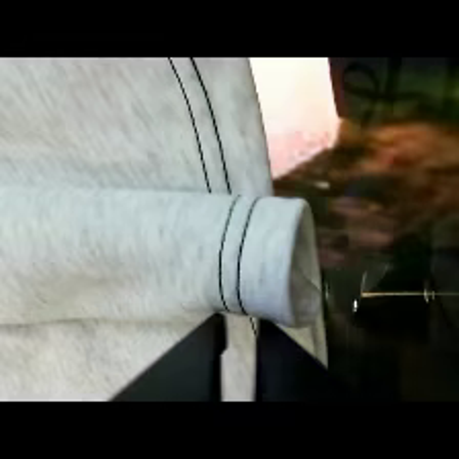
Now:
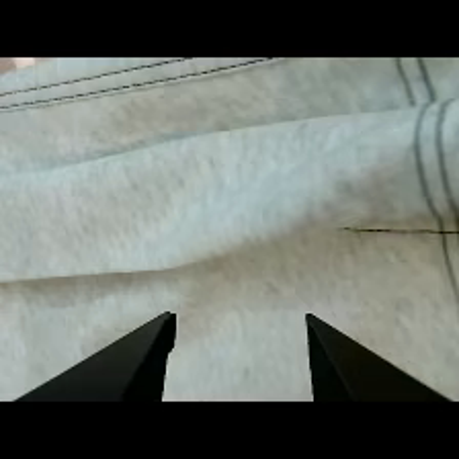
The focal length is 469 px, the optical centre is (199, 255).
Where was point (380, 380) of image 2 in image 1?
on the gripper
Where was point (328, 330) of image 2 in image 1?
on the gripper
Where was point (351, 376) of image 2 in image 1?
on the gripper
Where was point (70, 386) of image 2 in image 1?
on the gripper
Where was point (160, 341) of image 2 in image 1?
on the gripper
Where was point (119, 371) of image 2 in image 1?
on the gripper
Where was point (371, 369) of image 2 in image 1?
on the gripper
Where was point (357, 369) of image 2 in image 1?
on the gripper
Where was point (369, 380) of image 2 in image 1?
on the gripper
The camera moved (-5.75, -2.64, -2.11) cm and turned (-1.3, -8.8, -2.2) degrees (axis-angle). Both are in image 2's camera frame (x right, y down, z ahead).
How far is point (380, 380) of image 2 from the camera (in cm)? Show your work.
Match in image 1: it moves with the camera, so can't triangulate
Estimated depth ≈ 11.3 cm
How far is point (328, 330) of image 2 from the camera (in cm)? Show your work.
Match in image 1: it moves with the camera, so can't triangulate
Estimated depth ≈ 14.7 cm
